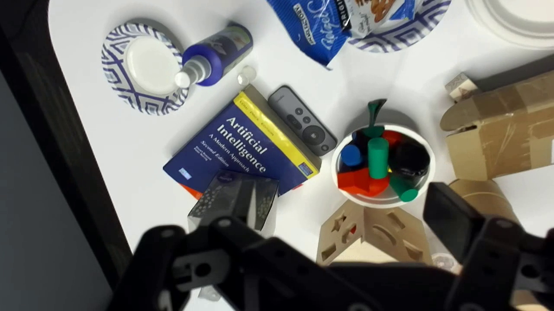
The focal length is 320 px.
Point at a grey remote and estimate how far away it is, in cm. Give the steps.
Location: (303, 121)
Endpoints: (275, 91), (329, 151)
Span in pixels = √((329 - 275)² + (151 - 91)²) = 81 px
Real span ≈ 13.8 cm
Depth = focal length × real span / span in pixels = 320 × 13.8 / 81 = 54.5 cm
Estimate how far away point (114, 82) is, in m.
0.534
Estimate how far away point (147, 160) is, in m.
0.659
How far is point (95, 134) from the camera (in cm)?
65.2
